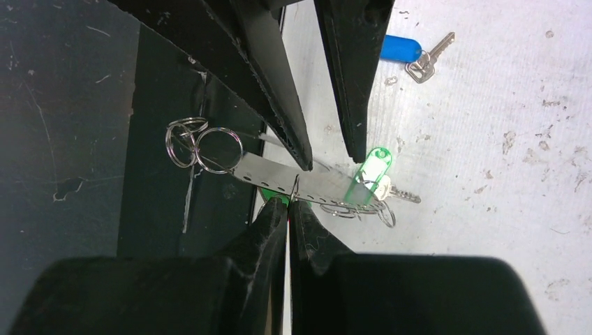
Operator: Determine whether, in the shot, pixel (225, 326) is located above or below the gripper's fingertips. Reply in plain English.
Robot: Pixel (225, 326) appears below the gripper's fingertips in the shot.
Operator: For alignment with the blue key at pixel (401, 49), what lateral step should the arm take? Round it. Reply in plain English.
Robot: The side offset from the fingertips to the blue key at pixel (401, 49) works out to 10 cm right.
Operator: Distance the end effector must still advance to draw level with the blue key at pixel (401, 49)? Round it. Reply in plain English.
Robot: The blue key at pixel (401, 49) lies ahead of the gripper tips, along the gripper axis, by 18 cm.
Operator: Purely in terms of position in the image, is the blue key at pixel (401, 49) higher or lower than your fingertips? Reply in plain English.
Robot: In the image, the blue key at pixel (401, 49) appears higher than the fingertips.
